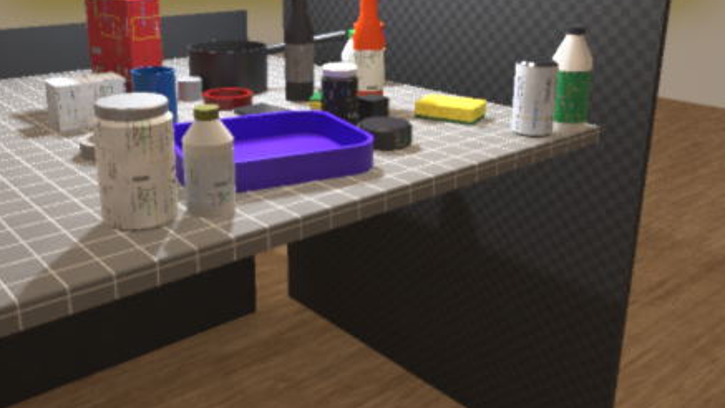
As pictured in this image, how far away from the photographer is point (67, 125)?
1177mm

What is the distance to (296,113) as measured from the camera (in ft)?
3.802

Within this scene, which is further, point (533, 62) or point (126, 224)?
point (533, 62)

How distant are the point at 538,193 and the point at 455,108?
1.354ft

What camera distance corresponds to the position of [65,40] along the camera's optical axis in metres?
1.661

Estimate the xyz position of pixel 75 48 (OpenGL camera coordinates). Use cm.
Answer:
(-70.5, 38.0, -168.3)

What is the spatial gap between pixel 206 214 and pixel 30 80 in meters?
1.001

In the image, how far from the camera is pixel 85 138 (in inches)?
41.48

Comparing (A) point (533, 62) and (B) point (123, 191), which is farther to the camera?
(A) point (533, 62)

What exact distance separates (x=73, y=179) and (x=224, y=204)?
260 millimetres

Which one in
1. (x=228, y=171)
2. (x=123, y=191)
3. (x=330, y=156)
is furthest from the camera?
(x=330, y=156)

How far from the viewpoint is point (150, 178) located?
0.769 metres

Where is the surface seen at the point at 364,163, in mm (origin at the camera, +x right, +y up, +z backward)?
(2, 57, -991)

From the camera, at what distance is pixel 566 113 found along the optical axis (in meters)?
1.202

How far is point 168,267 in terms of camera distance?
0.735 m

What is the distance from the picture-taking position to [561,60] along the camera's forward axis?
118.0cm

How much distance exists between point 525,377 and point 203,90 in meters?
0.996
